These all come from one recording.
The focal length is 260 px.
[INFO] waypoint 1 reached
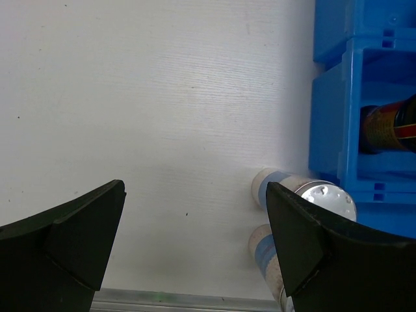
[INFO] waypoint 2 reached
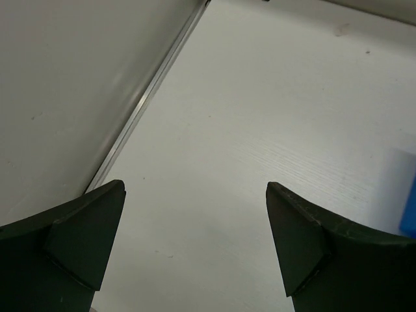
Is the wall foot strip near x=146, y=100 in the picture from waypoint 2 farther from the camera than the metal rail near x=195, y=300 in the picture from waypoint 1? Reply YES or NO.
YES.

